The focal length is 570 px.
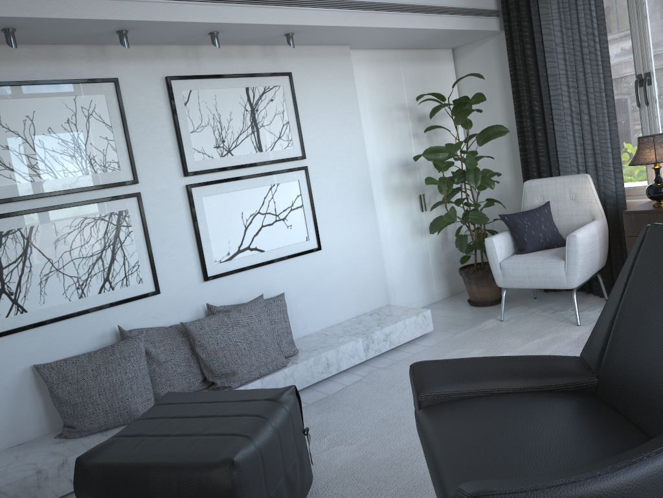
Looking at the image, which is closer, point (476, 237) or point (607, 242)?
point (607, 242)

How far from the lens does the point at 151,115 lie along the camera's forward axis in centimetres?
293

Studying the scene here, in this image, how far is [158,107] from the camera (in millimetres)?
2951

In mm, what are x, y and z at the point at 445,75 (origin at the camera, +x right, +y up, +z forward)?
(891, 1171, 4471)

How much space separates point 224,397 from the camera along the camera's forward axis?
2.06m

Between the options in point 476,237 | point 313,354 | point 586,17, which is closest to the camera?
point 313,354

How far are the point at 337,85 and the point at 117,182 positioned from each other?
1.56 metres

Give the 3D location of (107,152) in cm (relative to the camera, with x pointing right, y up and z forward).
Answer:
(-108, 35, 277)

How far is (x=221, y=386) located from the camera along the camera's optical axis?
2742mm

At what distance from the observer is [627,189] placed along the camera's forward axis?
367 cm

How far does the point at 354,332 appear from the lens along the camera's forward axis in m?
3.37

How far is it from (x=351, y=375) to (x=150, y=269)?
1.20 meters

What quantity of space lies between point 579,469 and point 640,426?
389mm

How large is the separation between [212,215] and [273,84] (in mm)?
869

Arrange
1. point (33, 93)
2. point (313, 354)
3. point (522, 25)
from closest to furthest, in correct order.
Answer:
point (33, 93) < point (313, 354) < point (522, 25)

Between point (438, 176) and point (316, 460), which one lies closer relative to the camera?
point (316, 460)

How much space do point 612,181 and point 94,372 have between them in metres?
3.17

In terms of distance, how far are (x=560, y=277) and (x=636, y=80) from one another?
1.30 metres

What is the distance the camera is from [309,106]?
11.6 feet

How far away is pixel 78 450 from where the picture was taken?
235 cm

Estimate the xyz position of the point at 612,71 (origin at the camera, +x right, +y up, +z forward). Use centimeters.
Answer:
(178, 98, 363)

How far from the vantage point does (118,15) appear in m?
2.45

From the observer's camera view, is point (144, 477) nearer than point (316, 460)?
Yes
